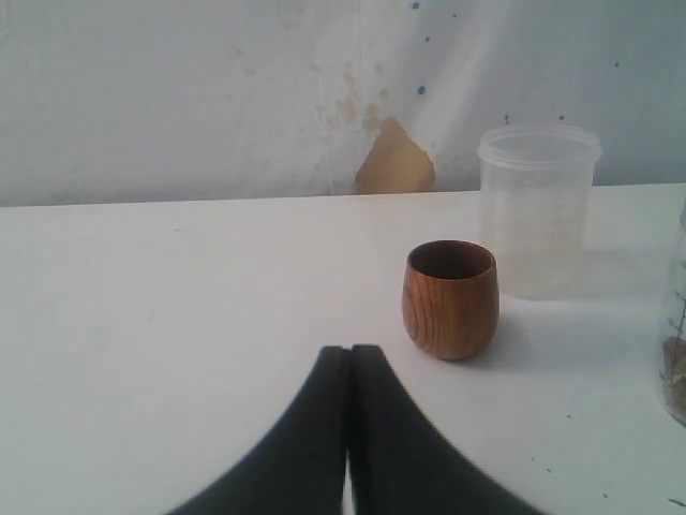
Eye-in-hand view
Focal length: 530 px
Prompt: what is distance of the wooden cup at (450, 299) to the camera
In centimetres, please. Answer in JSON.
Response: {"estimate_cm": 38.4}

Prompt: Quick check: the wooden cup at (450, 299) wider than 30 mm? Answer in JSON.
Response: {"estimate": true}

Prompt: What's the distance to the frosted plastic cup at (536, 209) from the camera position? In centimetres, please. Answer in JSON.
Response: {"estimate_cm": 46.3}

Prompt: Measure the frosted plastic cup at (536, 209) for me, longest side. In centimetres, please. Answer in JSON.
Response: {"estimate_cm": 16.9}

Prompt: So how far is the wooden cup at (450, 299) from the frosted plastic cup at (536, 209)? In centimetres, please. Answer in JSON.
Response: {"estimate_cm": 13.9}

